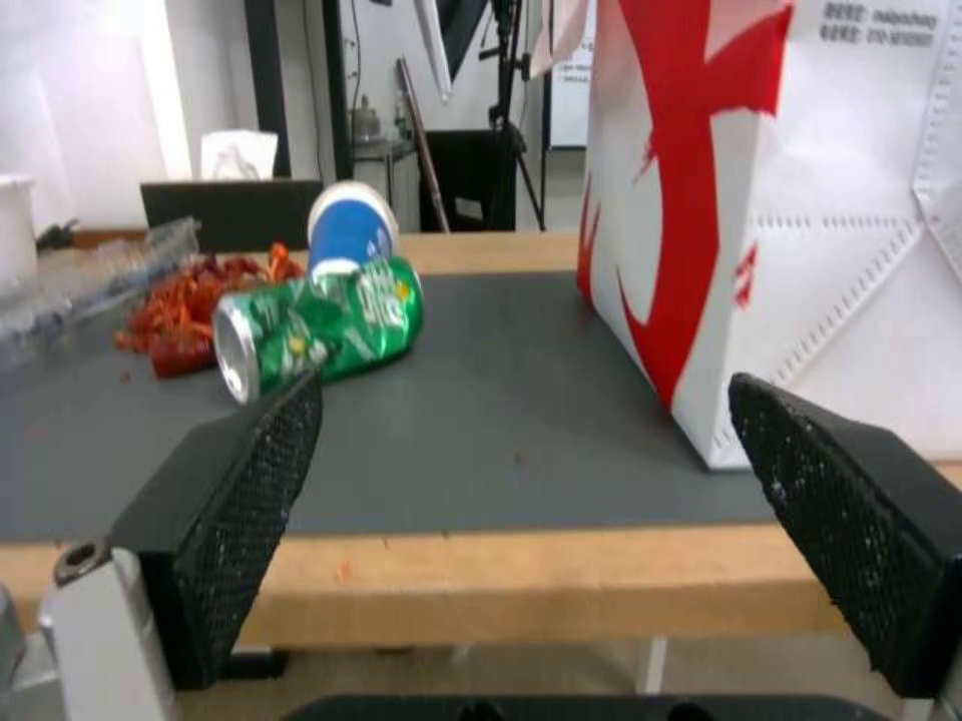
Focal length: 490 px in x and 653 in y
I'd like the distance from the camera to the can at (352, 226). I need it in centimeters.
45.5 cm
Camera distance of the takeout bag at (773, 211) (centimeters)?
20.9 cm
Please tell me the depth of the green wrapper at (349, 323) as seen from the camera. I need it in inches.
13.7 in
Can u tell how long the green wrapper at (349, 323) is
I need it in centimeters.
14.7 cm
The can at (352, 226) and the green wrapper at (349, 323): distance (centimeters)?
13.4 cm
